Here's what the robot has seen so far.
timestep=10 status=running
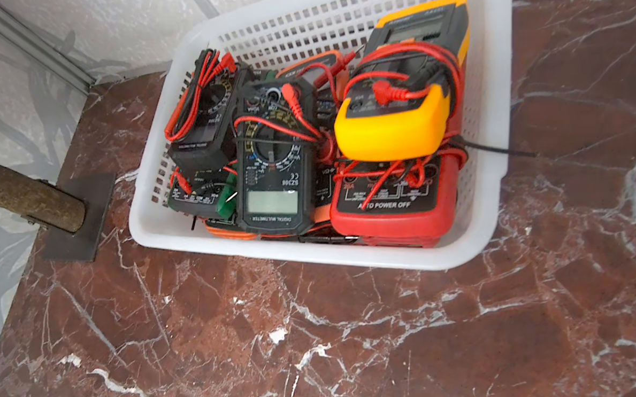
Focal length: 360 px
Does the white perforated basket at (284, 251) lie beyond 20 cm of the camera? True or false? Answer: True.
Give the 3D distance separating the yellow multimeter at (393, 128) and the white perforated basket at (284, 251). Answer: 12.6 cm.
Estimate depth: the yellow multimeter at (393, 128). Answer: 22.1 cm.
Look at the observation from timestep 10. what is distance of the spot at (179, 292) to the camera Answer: 44.7 cm.
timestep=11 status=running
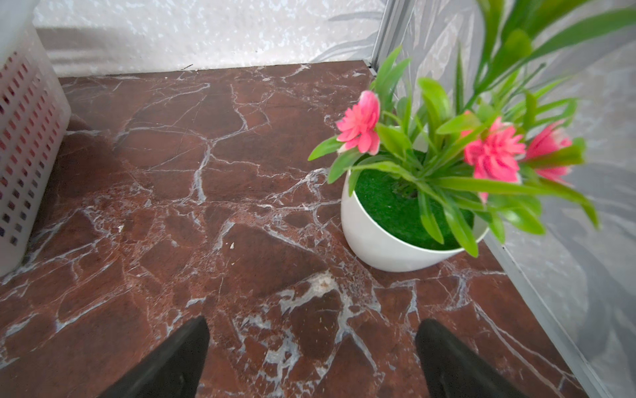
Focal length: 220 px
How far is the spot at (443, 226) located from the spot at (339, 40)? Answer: 39.7 cm.
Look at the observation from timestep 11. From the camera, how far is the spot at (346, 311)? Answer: 18.6 cm.
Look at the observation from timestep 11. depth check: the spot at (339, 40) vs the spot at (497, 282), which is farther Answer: The spot at (339, 40).
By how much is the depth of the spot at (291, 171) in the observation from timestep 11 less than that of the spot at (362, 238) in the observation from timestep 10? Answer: 4.0 cm.
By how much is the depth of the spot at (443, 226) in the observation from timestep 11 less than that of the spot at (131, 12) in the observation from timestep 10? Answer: 45.7 cm.
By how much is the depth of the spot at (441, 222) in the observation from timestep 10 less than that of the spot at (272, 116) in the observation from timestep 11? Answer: 5.4 cm.
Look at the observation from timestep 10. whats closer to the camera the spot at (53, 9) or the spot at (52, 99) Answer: The spot at (53, 9).
